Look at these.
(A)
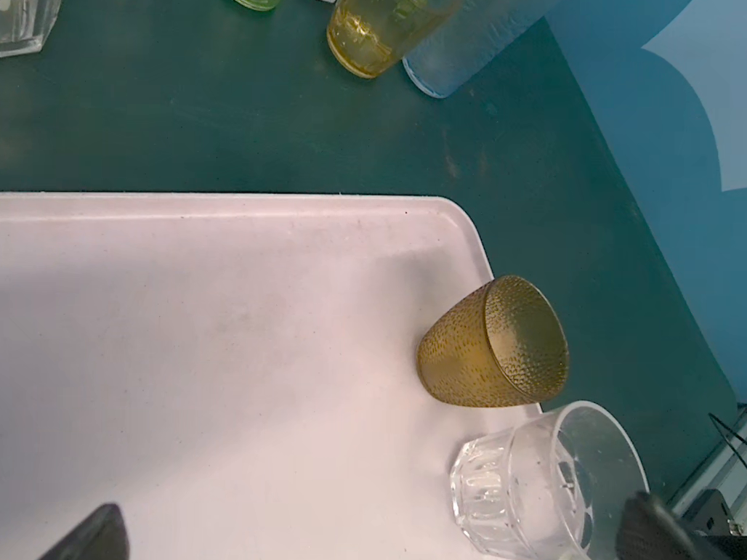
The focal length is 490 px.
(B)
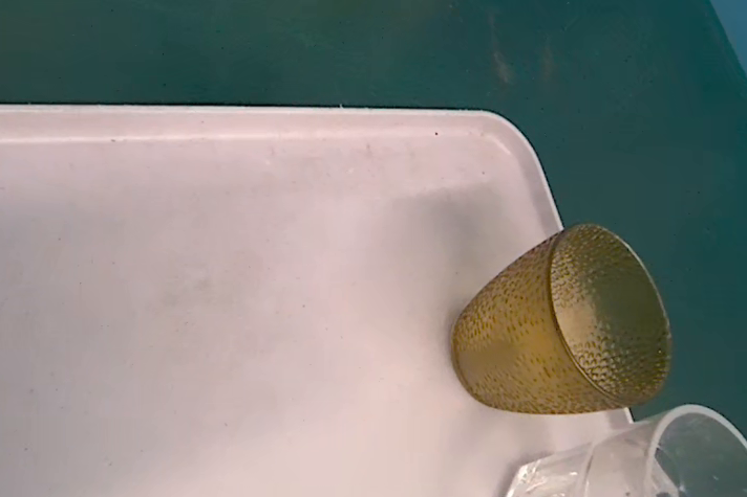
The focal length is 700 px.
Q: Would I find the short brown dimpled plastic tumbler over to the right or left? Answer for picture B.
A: Right.
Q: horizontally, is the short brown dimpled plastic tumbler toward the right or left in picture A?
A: Right.
